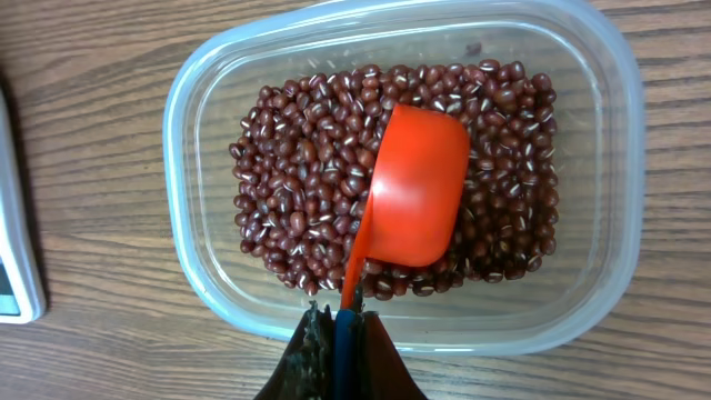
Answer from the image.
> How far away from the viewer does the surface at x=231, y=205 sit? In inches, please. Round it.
9in.
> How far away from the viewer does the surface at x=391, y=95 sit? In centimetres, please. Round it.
15cm.
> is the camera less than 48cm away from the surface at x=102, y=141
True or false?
True.
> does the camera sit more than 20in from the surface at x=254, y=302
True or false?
False.
